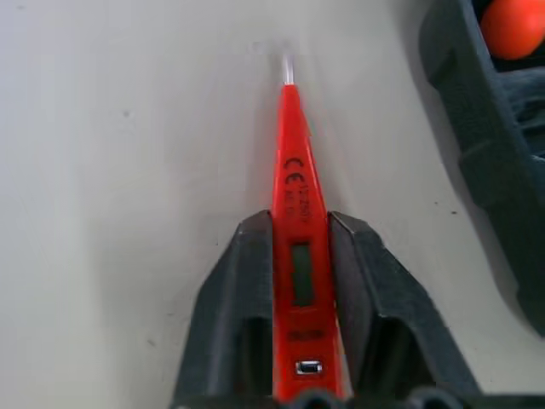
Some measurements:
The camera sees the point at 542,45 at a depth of 11.1 centimeters.
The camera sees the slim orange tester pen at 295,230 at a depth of 9.1 centimeters.
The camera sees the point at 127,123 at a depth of 10.6 centimeters.
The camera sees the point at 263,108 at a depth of 11.1 centimeters.
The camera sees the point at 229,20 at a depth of 11.5 centimeters.
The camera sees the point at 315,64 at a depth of 11.6 centimeters.
